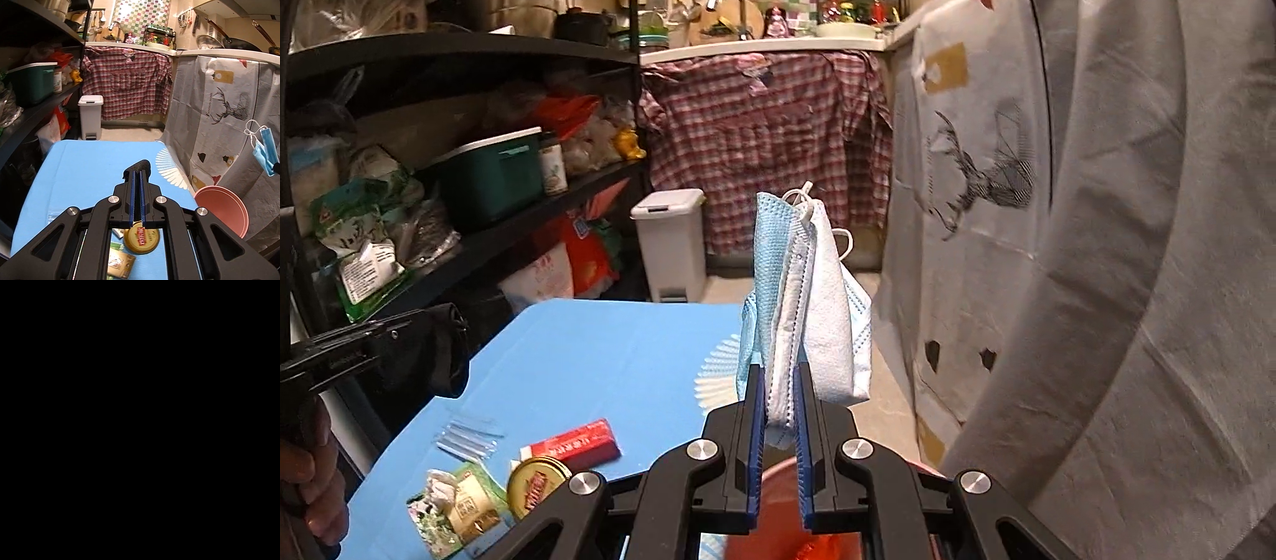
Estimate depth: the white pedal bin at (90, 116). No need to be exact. 97 centimeters
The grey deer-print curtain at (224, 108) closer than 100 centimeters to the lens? Yes
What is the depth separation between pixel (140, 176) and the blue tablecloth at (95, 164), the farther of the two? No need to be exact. 30 centimeters
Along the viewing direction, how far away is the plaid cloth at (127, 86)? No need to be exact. 111 centimeters
